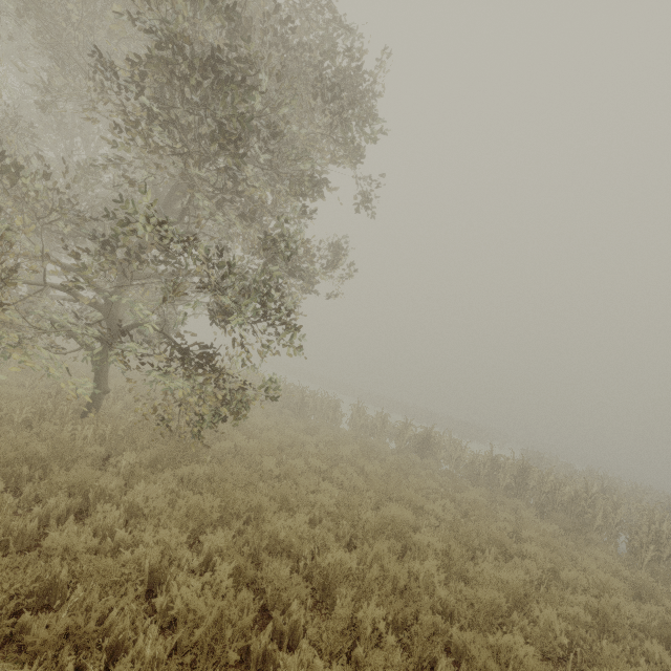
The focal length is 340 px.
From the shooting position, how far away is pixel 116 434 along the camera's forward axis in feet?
23.5

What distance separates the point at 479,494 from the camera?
39.3ft

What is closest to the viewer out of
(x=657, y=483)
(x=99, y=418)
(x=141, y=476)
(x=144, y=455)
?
(x=141, y=476)

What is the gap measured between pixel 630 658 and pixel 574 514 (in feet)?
25.8

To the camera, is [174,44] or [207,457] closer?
[174,44]

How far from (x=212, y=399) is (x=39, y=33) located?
324 inches

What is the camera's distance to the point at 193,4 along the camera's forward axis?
15.4 feet

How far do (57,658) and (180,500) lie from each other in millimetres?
2316

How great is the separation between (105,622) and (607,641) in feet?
23.0

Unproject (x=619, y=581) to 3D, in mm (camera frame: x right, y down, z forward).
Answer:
(6379, 5530, 7547)

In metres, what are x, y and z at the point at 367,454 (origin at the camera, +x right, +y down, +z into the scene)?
(1.23, 4.56, 12.86)

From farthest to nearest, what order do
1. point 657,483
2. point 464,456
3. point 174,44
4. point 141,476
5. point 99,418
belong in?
point 657,483 → point 464,456 → point 99,418 → point 141,476 → point 174,44

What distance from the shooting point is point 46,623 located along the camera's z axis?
298 cm

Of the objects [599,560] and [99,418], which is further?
[599,560]

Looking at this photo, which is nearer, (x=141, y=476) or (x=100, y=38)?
(x=141, y=476)

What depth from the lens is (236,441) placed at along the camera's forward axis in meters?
9.27

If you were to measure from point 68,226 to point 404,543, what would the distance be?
29.3 feet

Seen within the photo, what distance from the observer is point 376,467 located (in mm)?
10531

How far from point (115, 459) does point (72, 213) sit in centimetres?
448

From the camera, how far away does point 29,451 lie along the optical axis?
550 cm

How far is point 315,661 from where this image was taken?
3.41 metres

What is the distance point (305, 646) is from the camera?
11.8ft
